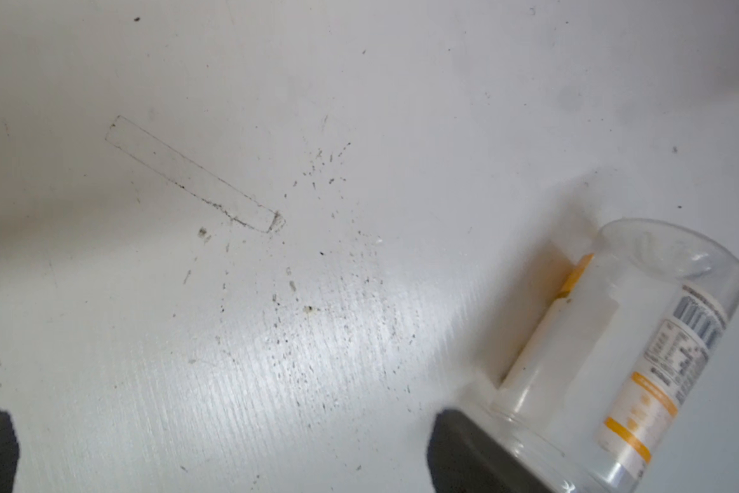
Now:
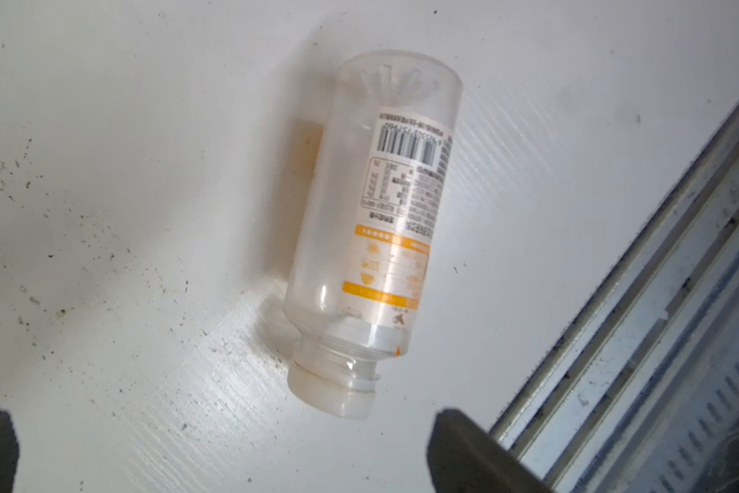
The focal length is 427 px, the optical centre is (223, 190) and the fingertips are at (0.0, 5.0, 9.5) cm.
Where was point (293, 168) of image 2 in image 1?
[531, 282]
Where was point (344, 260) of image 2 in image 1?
[611, 397]
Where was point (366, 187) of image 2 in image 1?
[653, 343]
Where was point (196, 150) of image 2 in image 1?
[466, 224]
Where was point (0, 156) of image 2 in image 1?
[321, 144]
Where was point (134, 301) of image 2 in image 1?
[367, 330]
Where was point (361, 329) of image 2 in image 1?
[606, 463]
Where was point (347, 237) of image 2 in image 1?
[618, 378]
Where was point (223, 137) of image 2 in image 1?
[490, 224]
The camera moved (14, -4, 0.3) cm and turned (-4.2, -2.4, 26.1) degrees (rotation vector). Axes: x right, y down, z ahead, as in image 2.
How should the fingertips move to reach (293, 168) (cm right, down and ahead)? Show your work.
Same point in image 1: (531, 282)
Lens distortion: small
Corrected for the turn = (531, 282) rotated by (4.2, 2.4, -26.1) degrees = (561, 101)
Disparity in x = 561 - 293 = 268 px
Pixels from centre = 561 - 223 = 338 px
Depth = (focal length × move right - pixels from centre × move ahead) / disparity = (427 × 14 - 338 × 0.3) / 268 = (5978 - 101.4) / 268 = 5876.6 / 268 = 21.9 cm
Right of the camera = (x - centre x) × depth / focal length = (293 - 223) × 21.9 / 427 = 3.6 cm
Down from the camera = (y - centre y) × depth / focal length = (168 - 190) × 21.9 / 427 = -1.1 cm
Offset = (right, down, depth) - fingertips = (3.6, -1.1, 21.9) - (0.0, 5.0, 9.5) = (3.6, -6.1, 12.4) cm
If I closed now, would that point be between the fingertips? no
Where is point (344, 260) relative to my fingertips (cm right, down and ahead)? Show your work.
Same point in image 1: (611, 397)
Lens distortion: small
Corrected for the turn = (611, 397) rotated by (4.2, 2.4, -26.1) degrees = (684, 171)
Disparity in x = 684 - 344 = 340 px
Pixels from centre = 684 - 223 = 461 px
Depth = (focal length × move right - pixels from centre × move ahead) / disparity = (427 × 14 - 461 × 0.3) / 340 = (5978 - 138.3) / 340 = 5839.7 / 340 = 17.2 cm
Right of the camera ≈ 4.9 cm
Down from the camera ≈ 2.6 cm
Offset = (right, down, depth) - fingertips = (4.9, 2.6, 17.2) - (0.0, 5.0, 9.5) = (4.9, -2.4, 7.7) cm
If I closed now, would that point be between the fingertips? no
